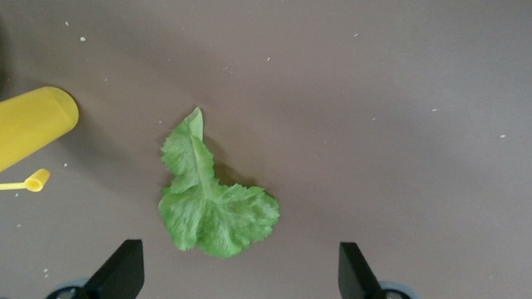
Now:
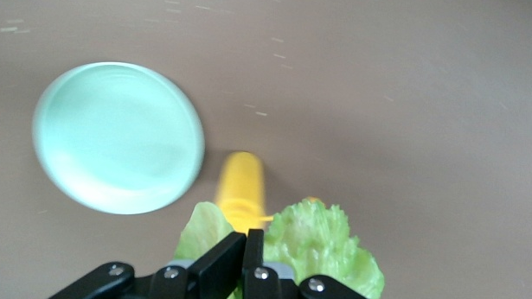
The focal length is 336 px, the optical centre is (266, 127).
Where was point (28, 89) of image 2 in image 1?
out of view
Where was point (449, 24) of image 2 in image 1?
out of view
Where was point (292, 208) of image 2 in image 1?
moved
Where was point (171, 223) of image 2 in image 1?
out of view
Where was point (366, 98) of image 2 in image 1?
[234, 51]
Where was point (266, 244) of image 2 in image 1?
moved
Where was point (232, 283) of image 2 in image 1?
on the gripper
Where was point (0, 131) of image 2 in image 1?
out of view
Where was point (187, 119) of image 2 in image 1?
out of view
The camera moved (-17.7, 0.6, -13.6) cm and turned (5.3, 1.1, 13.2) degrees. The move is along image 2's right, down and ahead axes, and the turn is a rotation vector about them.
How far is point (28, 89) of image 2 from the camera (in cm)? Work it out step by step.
In image 1: out of view, so can't triangulate
Depth by eye ≈ 41.5 cm
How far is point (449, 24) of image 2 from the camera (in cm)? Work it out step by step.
In image 1: out of view, so can't triangulate
Depth by eye ≈ 41.7 cm
